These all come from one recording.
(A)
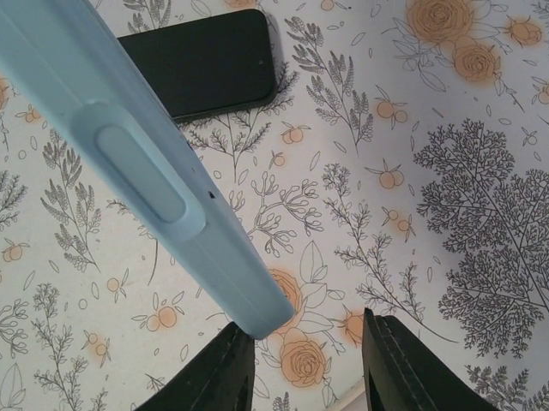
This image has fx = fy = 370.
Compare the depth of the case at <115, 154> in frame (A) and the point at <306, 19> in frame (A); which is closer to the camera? The case at <115, 154> in frame (A) is nearer.
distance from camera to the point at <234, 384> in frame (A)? Around 7.8 centimeters.
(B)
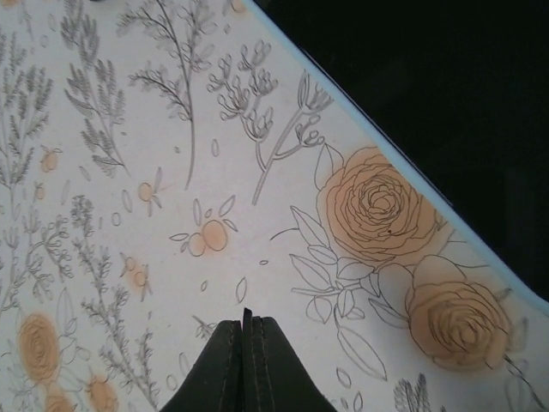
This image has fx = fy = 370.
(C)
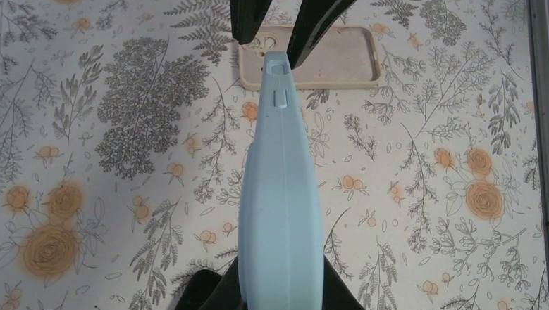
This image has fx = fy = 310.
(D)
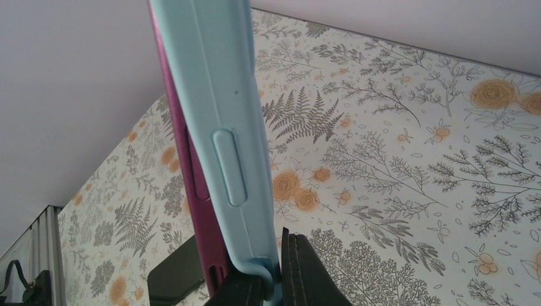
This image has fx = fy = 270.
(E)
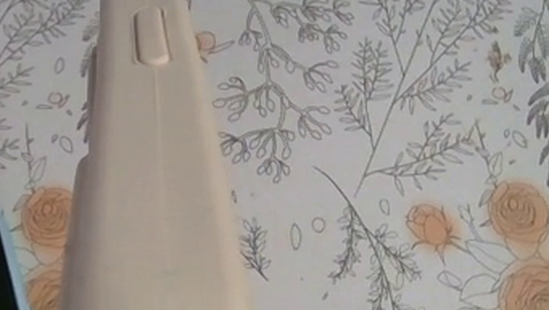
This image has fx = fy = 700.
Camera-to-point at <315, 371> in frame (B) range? Roughly 13.0 centimeters from the viewpoint.
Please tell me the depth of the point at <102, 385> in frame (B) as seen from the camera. The depth is 17.5 centimeters.
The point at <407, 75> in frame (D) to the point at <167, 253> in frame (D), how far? Roughly 44.5 centimeters.
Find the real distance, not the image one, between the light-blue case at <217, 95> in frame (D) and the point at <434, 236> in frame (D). Somewhere around 29.5 centimeters.
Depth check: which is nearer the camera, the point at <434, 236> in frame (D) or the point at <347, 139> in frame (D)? The point at <434, 236> in frame (D).
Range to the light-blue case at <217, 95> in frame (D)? The camera is 4.4 centimeters from the light-blue case at <217, 95> in frame (D).
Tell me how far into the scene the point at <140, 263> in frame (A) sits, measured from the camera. Roughly 24.5 centimeters.
